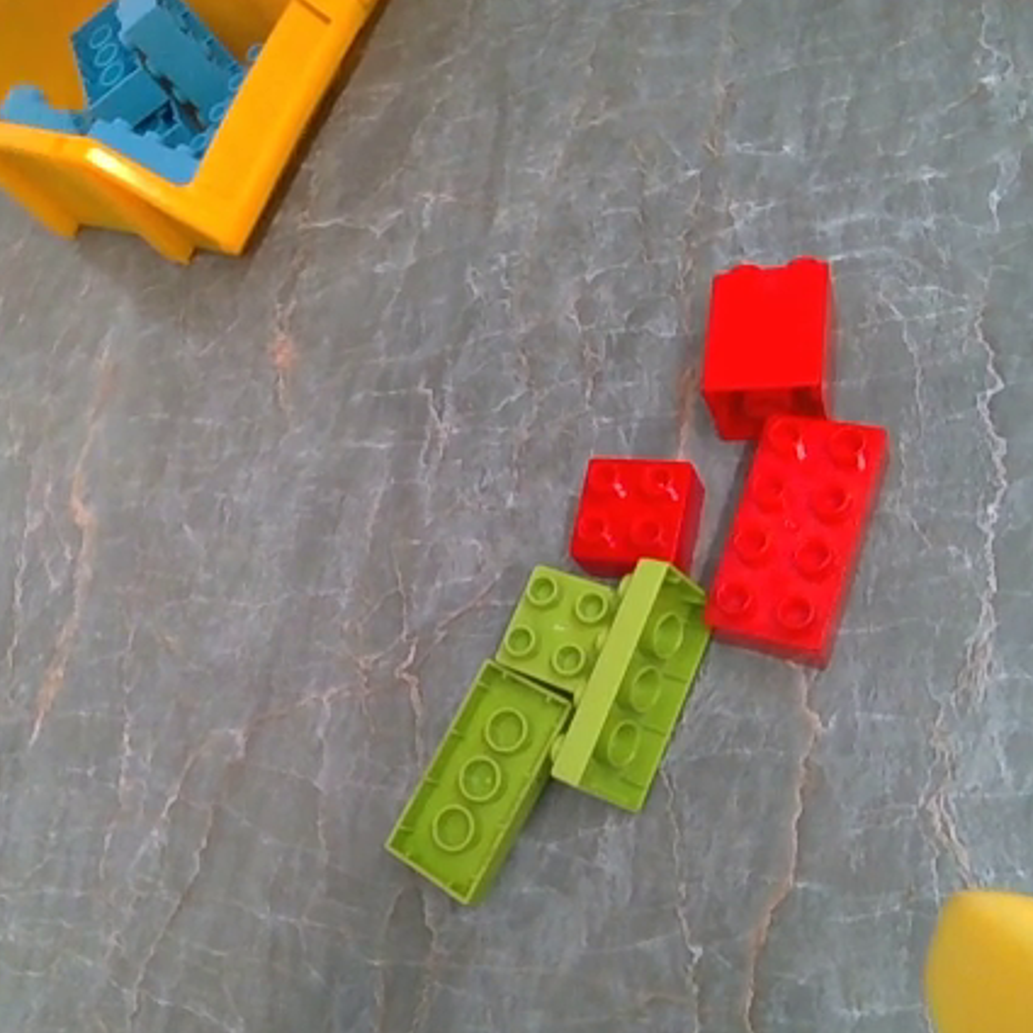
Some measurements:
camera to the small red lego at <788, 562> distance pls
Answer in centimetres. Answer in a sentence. The depth is 25.2 centimetres.
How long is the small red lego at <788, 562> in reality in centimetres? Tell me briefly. Maybe 6.5 centimetres.
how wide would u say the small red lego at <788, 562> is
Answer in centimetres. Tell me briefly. 3.2 centimetres or so.
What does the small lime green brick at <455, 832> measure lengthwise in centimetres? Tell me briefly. 6.4 centimetres, roughly.
